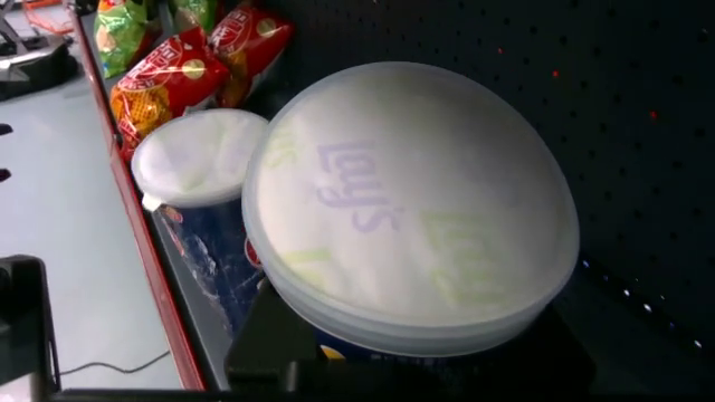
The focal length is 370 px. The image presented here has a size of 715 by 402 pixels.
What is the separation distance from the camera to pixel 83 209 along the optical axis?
1.80m

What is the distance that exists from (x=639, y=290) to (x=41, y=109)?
3.30m

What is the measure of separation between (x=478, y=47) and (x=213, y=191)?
0.905 ft

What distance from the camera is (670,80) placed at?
0.22 metres

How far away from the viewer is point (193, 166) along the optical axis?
0.16 m

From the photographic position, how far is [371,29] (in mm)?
432

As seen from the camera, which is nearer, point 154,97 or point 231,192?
point 231,192

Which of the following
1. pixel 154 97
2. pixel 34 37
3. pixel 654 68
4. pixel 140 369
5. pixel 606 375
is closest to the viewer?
pixel 654 68

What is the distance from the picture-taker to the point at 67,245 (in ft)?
5.45

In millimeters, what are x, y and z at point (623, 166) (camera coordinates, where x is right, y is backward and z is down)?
(197, -265, -25)

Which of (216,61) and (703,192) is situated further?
(216,61)

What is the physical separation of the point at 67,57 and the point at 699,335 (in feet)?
12.22

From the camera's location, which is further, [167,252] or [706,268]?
[167,252]

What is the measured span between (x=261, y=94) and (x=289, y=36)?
0.407 feet

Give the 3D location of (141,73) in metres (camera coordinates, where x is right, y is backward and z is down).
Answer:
(-0.298, -0.507, -0.179)

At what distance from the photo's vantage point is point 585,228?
30.8cm

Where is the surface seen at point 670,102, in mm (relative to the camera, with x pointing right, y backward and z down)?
(199, -227, -62)

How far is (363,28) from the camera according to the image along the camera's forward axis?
0.44 metres

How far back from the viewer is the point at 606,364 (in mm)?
328

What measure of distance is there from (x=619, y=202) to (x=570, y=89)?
0.309 ft

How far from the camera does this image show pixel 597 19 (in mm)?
242

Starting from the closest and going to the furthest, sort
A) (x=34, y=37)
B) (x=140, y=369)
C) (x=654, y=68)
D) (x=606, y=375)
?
(x=654, y=68)
(x=606, y=375)
(x=140, y=369)
(x=34, y=37)

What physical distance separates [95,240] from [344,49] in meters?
1.71
